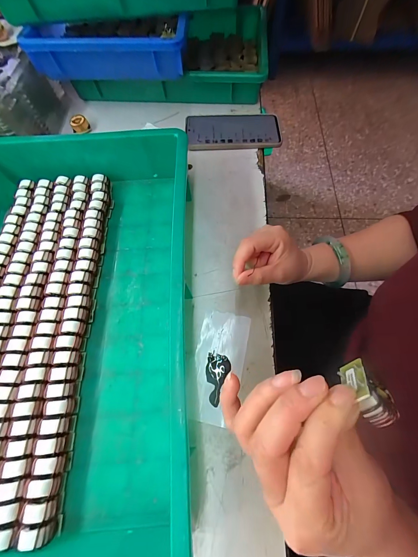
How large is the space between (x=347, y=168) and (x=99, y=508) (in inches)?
63.65

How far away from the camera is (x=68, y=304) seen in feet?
1.027

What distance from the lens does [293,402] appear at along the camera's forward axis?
0.134 meters

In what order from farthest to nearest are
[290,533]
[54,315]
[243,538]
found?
[54,315] > [243,538] > [290,533]

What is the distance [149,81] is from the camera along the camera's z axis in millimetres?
429

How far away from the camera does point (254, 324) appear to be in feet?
1.048

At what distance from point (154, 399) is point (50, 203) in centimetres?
29.4

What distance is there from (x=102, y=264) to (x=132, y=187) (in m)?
0.138

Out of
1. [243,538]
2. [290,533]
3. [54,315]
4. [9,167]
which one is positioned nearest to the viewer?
[290,533]

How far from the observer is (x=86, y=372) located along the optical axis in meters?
0.308

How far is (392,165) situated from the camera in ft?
4.467

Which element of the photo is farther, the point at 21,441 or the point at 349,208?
the point at 349,208

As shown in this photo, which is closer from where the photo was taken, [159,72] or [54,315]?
[54,315]

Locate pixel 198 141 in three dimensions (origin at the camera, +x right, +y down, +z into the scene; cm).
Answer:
(-1.8, -23.2, 42.8)

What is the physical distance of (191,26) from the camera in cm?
49.5

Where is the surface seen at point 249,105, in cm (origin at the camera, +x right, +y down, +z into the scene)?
(7.5, -32.3, 46.2)

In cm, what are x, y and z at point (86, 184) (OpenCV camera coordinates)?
(-17.6, -13.9, 38.4)

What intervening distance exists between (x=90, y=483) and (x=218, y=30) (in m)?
0.773

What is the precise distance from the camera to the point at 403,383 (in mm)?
229

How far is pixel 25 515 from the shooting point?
0.802 feet

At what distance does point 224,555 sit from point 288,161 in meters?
1.498

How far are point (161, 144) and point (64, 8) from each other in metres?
0.275

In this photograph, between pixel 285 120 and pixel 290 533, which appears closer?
pixel 290 533
